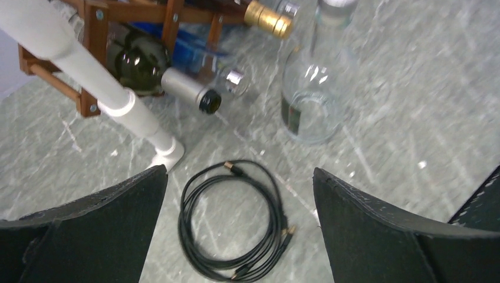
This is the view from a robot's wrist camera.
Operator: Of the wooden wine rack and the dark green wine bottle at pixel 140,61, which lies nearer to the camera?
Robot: the wooden wine rack
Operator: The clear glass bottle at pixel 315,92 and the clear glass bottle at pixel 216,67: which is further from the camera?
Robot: the clear glass bottle at pixel 216,67
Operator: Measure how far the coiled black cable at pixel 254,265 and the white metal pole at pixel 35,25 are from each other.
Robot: 35.0 cm
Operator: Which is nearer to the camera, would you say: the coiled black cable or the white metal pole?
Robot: the white metal pole
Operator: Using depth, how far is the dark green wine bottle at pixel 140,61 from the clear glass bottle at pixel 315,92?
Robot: 20.6 cm
